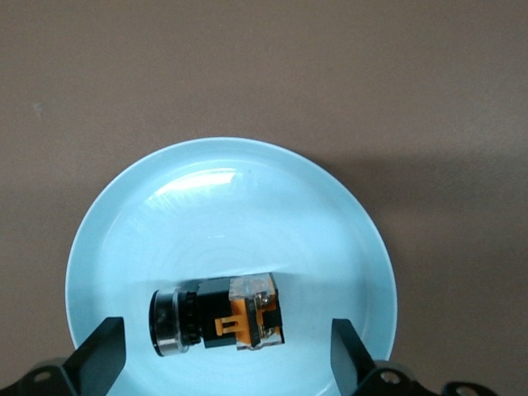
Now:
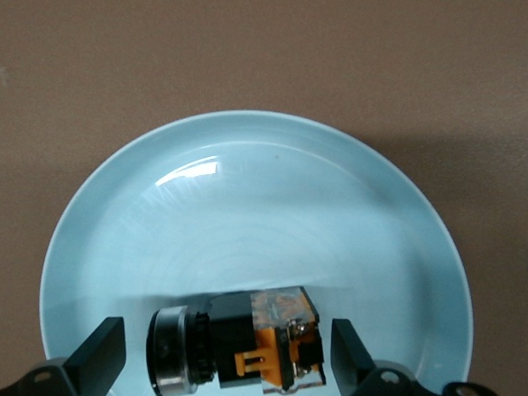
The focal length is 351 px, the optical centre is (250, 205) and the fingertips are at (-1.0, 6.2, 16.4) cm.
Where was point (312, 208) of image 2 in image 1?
[278, 211]
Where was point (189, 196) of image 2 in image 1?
[183, 202]
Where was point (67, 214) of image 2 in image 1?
[87, 217]
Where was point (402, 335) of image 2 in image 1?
[349, 310]
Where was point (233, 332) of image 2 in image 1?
[213, 303]
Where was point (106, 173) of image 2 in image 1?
[118, 185]
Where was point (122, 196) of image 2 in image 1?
[130, 203]
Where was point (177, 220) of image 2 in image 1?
[173, 221]
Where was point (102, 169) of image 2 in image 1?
[114, 182]
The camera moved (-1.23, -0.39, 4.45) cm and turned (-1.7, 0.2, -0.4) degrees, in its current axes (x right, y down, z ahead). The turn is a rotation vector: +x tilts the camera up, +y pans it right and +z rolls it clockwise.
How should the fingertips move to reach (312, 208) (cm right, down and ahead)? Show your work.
Same point in image 1: (278, 211)
Lens distortion: small
With the camera's turn undone = (278, 211) rotated by (1.7, -0.2, 0.4) degrees = (277, 201)
Disparity in x = 277 - 312 = -35 px
Pixels from centre = 277 - 250 = 27 px
Depth = (focal length * move right - pixels from centre * move ahead) / disparity = (351 * (-1.23) - 27 * 4.45) / (-35) = (-431.73 - 120.15) / (-35) = -551.88 / (-35) = 15.8 cm
Right of the camera = (x - centre x) * depth / focal length = (312 - 250) * 15.8 / 351 = 2.8 cm
Down from the camera = (y - centre y) * depth / focal length = (208 - 205) * 15.8 / 351 = 0.1 cm
From the fingertips = (right, down, depth) - fingertips = (2.8, 0.1, 15.8) - (-1.0, 6.2, 16.4) = (3.8, -6.1, -0.6) cm
Between the fingers? no
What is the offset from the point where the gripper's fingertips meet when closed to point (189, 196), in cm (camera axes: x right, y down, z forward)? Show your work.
Same point in image 1: (183, 202)
Lens distortion: small
With the camera's turn undone = (183, 202) rotated by (1.7, -0.2, 0.4) degrees = (182, 191)
Disparity in x = 182 - 189 = -7 px, too small to triangulate
Depth ≈ 15.6 cm
Right of the camera = (x - centre x) * depth / focal length = (189 - 250) * 15.6 / 351 = -2.7 cm
Down from the camera = (y - centre y) * depth / focal length = (196 - 205) * 15.6 / 351 = -0.4 cm
From the fingertips = (right, down, depth) - fingertips = (-2.7, -0.4, 15.6) - (-1.0, 6.2, 16.4) = (-1.7, -6.6, -0.8) cm
Between the fingers? no
